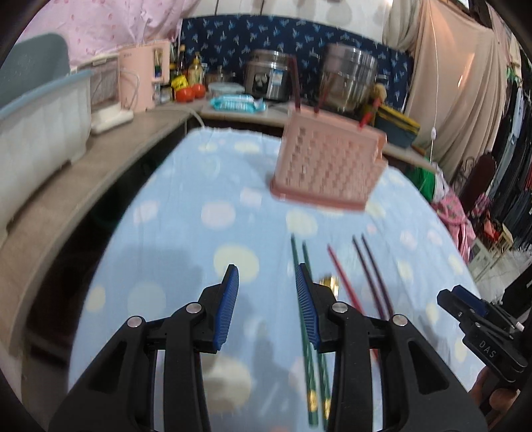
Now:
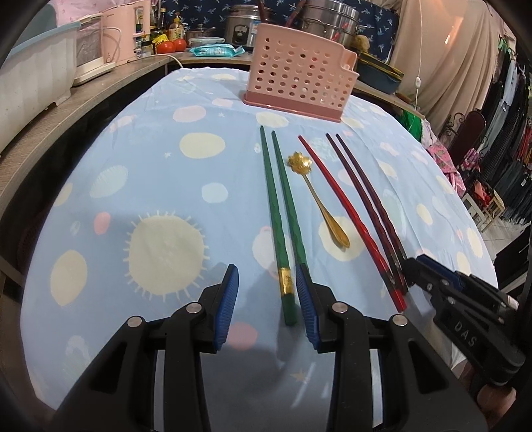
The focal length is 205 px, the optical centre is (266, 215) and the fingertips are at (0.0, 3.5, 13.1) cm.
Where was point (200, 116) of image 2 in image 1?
[230, 220]
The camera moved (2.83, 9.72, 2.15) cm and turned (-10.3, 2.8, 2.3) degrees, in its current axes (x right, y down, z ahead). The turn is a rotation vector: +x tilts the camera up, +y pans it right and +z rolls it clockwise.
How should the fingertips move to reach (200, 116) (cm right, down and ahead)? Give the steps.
Same point in image 1: (230, 220)
Lens distortion: too large to triangulate
Depth by eye ≈ 25.5 cm
Right of the camera ≈ -9.3 cm
Down from the camera ≈ -14.0 cm
From the fingertips = (right, down, depth) − fingertips = (-9.3, -14.0, 25.5) − (0.0, 3.5, 13.1) = (-9.3, -17.5, 12.4) cm
Between the fingers? no
